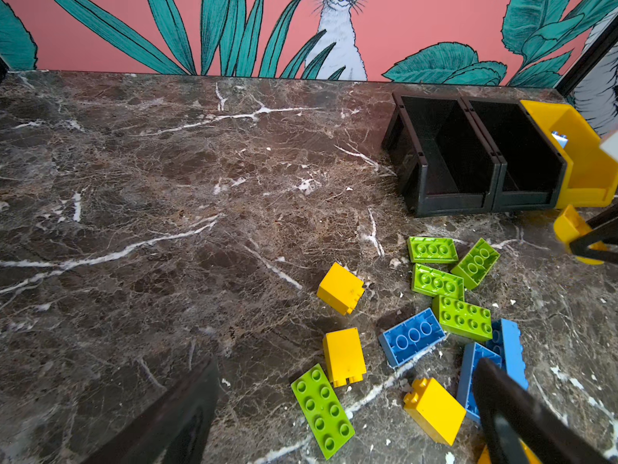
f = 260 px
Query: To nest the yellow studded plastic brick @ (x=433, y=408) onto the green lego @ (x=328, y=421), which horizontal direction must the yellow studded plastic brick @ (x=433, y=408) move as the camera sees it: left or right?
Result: left
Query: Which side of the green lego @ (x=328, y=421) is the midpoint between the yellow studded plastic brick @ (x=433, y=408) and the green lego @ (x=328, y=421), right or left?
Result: right
